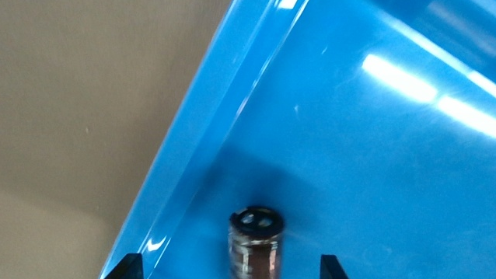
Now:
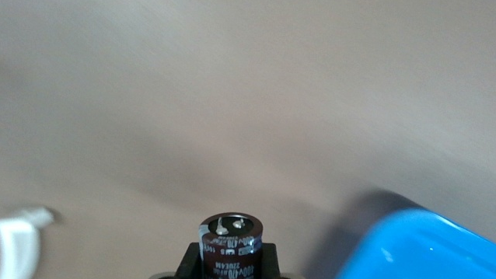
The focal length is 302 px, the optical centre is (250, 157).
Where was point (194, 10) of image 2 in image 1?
out of view
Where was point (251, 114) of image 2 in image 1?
out of view
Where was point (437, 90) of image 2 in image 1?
out of view
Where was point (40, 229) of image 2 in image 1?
out of view
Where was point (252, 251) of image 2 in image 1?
moved
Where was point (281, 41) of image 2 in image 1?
out of view
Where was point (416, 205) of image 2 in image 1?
out of view
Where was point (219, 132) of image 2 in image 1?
out of view
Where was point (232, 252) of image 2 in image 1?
moved
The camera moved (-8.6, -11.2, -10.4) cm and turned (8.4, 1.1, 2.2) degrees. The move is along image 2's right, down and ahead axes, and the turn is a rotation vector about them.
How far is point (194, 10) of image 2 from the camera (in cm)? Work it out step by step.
Same point in image 1: out of view, so can't triangulate
Depth ~ 21.8 cm
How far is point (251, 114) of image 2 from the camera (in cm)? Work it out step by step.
Same point in image 1: out of view, so can't triangulate
Depth ~ 23.2 cm
